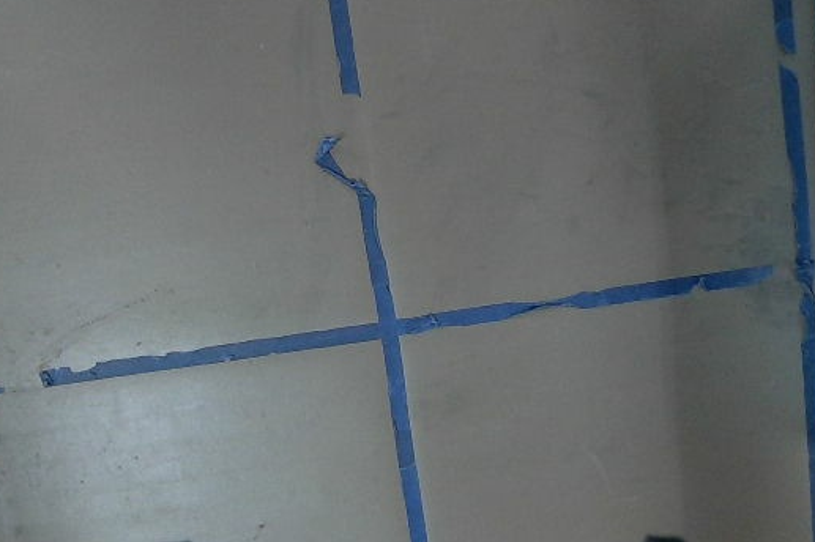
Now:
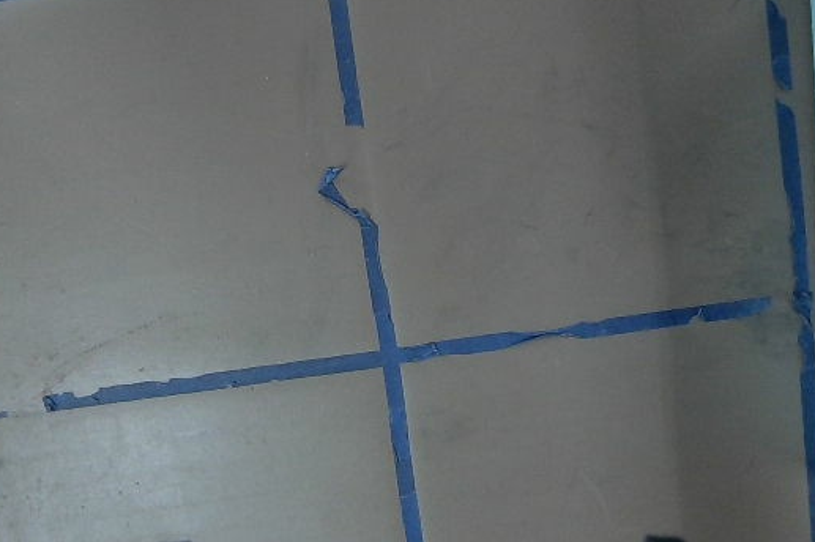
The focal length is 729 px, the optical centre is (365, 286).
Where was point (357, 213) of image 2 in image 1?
[354, 183]
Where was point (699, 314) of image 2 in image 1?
[700, 283]
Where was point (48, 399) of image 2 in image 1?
[45, 374]
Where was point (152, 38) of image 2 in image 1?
[144, 6]
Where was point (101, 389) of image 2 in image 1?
[98, 364]
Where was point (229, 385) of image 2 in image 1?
[227, 358]
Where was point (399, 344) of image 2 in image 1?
[398, 316]
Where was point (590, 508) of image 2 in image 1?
[590, 478]
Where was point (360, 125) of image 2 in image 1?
[356, 93]
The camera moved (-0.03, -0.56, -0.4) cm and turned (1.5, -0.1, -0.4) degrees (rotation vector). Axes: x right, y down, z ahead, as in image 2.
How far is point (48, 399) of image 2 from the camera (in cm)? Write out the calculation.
Same point in image 1: (45, 374)
Lens distortion: small
Without the rotation = (45, 374) rotated by (-1.5, 0.1, 0.4) degrees = (45, 391)
Shift in y = 391 - 399 = -8 px, too small to triangulate
Depth ≈ 43.8 cm
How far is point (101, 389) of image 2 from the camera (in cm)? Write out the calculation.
Same point in image 1: (98, 364)
Lens distortion: small
Without the rotation = (98, 364) rotated by (-1.5, 0.1, 0.4) degrees = (98, 381)
Shift in y = 381 - 389 = -8 px, too small to triangulate
Depth ≈ 43.6 cm
